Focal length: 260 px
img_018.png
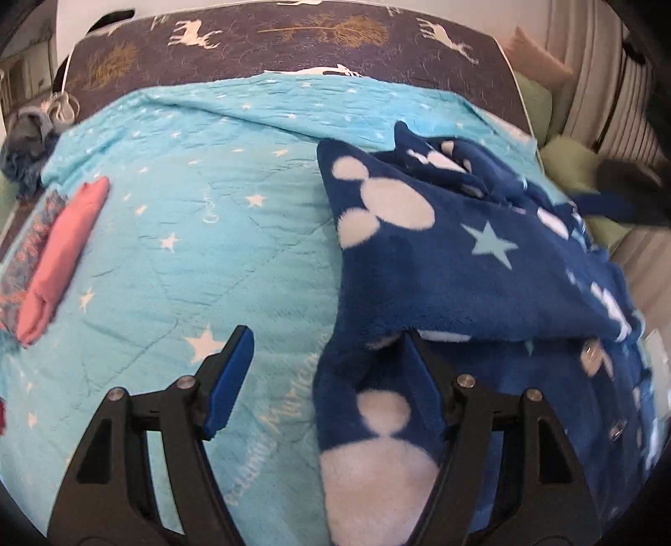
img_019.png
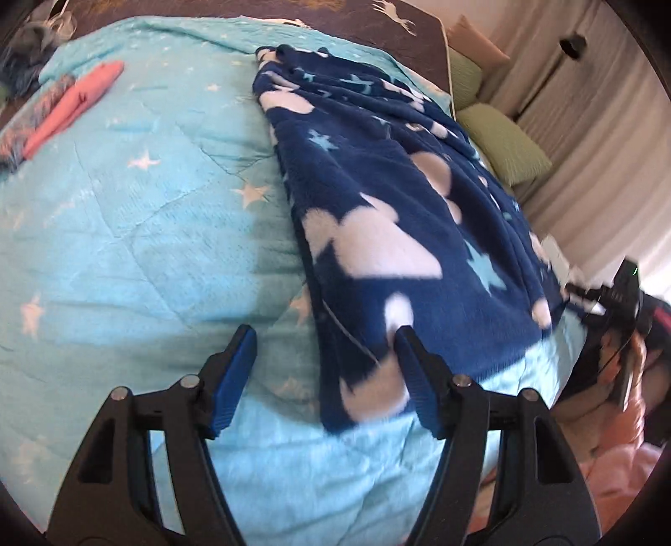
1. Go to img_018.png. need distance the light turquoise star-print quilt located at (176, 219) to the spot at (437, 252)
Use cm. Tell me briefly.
About 22.6 centimeters, straight-line.
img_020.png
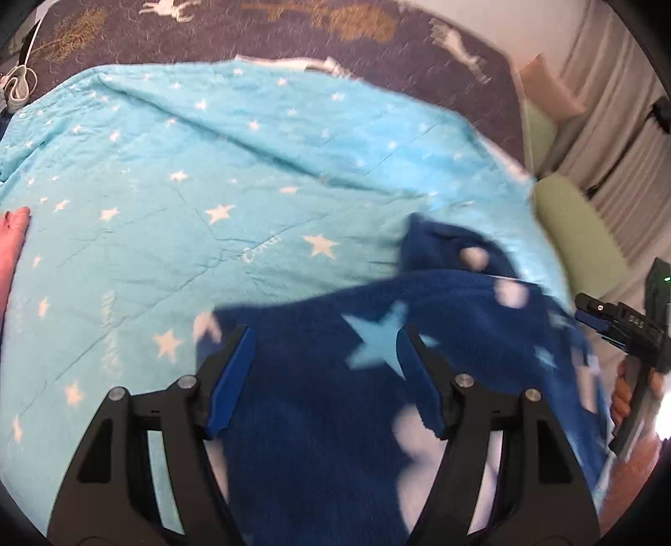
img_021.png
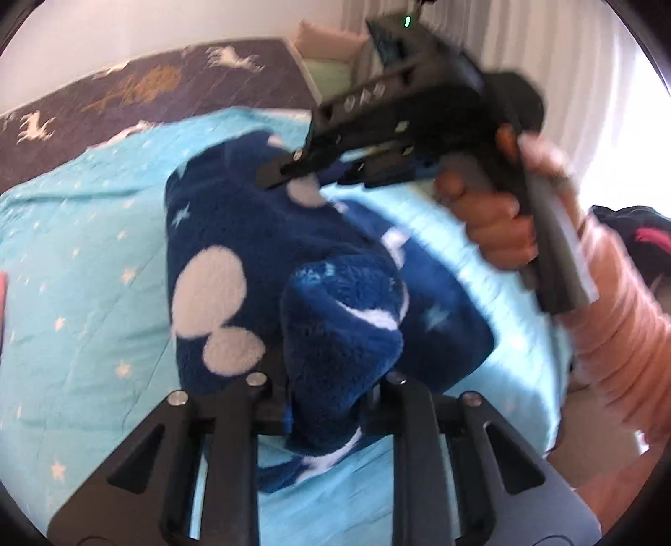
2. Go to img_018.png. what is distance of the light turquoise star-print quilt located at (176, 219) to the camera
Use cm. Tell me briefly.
21.7 centimeters or so.
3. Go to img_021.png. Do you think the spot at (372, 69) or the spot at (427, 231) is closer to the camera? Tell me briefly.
The spot at (427, 231) is in front.
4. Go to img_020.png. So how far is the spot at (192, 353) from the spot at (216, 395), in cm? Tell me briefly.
Looks like 8.4 centimeters.
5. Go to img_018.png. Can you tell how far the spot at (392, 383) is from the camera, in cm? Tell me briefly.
It's about 11.0 centimeters away.
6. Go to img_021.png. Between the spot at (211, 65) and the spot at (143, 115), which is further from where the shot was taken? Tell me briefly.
The spot at (211, 65) is further.
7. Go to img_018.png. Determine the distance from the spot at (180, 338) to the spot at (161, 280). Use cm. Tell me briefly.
About 5.7 centimeters, straight-line.
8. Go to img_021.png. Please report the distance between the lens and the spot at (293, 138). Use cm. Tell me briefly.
It's about 87.3 centimeters away.
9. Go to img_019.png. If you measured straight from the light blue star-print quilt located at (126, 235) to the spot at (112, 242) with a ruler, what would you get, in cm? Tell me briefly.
It comes to 0.9 centimeters.
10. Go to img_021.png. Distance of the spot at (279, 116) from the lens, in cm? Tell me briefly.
86.0 centimeters, roughly.
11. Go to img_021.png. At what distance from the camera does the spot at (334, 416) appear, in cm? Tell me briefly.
It's about 7.4 centimeters away.
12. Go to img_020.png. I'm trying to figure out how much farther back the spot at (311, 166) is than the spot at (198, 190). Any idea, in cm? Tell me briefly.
By about 15.6 centimeters.
